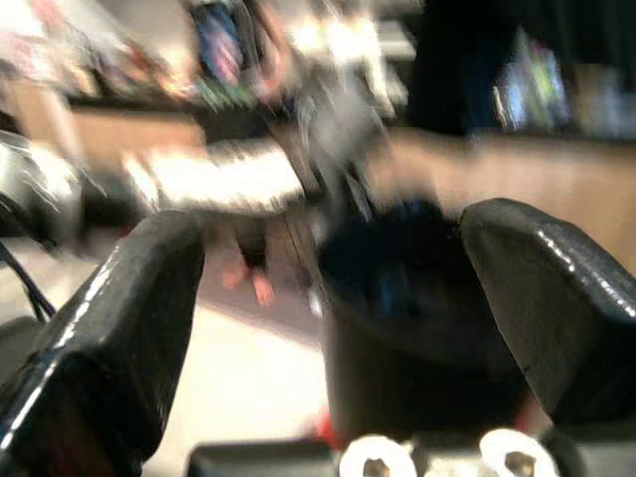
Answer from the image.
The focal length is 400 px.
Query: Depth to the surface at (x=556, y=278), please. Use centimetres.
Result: Maybe 6.9cm.
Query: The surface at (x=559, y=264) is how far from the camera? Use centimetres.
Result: It's about 6.8cm away.
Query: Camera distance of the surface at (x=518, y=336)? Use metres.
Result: 0.084m or so.
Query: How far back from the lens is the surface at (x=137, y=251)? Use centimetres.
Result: About 7.1cm from the camera.
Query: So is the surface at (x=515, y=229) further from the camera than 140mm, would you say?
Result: no
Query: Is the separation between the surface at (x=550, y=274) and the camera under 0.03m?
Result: no
